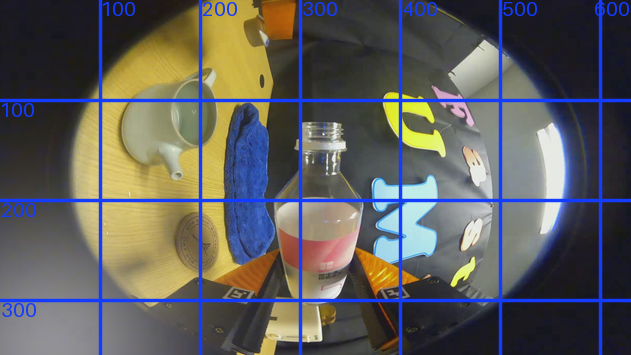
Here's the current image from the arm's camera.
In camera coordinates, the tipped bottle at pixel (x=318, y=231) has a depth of 3 inches.
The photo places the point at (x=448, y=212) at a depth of 19 inches.
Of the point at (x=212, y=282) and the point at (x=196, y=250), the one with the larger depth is the point at (x=196, y=250).
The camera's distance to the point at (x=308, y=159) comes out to 4 inches.
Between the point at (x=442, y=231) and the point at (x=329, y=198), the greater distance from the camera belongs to the point at (x=442, y=231).
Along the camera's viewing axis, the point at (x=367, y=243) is 18 inches out.
